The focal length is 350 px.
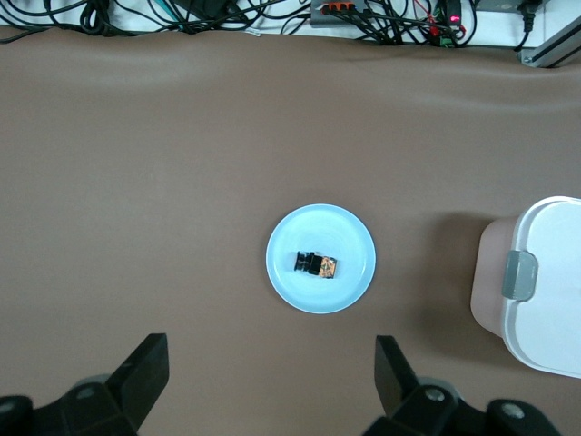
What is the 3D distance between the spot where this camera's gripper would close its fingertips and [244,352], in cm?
47.7

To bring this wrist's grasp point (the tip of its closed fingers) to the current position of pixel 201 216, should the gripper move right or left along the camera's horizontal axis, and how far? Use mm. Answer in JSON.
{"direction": "left", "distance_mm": 151}

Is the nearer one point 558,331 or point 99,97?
point 558,331

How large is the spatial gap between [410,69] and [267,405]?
64.7 cm

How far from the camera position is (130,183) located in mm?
613

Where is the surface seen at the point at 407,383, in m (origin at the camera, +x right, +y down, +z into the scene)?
(0.037, 0.053, 0.115)

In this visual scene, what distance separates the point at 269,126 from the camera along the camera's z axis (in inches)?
24.59

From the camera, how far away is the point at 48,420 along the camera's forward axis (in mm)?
100

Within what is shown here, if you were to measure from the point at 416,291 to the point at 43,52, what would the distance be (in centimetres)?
78.5

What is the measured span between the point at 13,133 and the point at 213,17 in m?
0.41

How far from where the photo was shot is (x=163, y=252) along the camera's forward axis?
0.61 meters

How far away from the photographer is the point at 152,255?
23.97 inches

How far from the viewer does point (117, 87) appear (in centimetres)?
62.0

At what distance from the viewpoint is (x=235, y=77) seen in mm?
627

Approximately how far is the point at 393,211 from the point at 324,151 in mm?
162

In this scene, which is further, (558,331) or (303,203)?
(303,203)

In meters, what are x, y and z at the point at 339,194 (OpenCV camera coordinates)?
(0.082, -0.048, 0.623)

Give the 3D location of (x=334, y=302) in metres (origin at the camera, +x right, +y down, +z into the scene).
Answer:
(0.071, 0.138, 0.607)

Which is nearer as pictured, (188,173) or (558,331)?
(558,331)

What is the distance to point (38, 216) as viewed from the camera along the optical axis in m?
0.61

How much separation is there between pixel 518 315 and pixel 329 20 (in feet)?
1.86

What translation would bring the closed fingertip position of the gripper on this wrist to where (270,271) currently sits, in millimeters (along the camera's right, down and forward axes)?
(-29, 21, 433)

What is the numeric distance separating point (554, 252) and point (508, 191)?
19.3 centimetres

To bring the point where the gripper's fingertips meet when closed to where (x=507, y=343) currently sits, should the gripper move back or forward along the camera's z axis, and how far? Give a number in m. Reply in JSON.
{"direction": "forward", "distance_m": 0.309}

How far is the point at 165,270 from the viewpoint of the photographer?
23.96 inches
